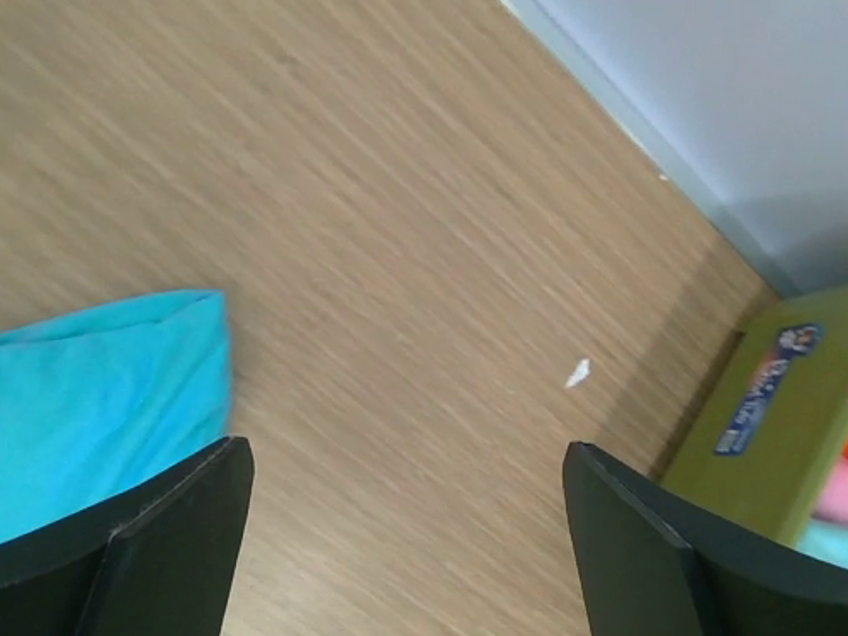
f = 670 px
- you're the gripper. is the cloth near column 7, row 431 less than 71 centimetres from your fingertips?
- yes
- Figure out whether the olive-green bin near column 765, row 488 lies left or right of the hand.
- right
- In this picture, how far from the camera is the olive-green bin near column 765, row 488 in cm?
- 40.7 centimetres
